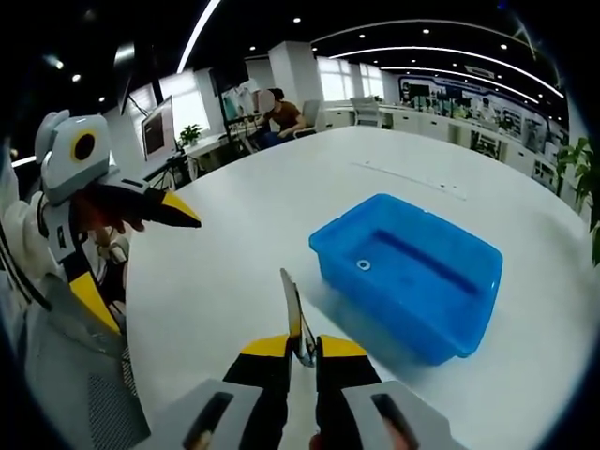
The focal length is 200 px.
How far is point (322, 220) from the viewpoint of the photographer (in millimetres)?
292

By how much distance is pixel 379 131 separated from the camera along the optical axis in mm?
779

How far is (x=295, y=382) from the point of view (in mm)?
128

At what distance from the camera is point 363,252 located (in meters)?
0.22

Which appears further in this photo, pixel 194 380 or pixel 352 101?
pixel 352 101

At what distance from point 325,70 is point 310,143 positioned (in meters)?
4.57

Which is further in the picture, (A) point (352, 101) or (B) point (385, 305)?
(A) point (352, 101)

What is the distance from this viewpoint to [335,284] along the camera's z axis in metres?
0.19

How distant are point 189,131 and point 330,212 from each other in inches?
117.99

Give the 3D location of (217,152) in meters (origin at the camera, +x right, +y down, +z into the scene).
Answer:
(-1.179, -1.177, 2.374)

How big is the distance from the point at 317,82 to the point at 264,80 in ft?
3.82

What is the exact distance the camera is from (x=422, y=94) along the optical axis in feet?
9.19

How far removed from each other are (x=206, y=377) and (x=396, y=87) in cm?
674.8

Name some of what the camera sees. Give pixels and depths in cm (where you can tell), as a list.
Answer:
- grey mesh chair [84,394]
- white table [234,244]: 28.0 cm
- tweezers [291,301]
- blue container [397,323]: 13.1 cm

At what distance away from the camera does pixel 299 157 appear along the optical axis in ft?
1.87

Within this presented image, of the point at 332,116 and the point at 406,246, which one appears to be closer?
the point at 406,246

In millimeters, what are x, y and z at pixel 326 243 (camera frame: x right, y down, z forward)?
(23, 5, 191)

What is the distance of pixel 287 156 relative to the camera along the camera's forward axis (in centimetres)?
59.9
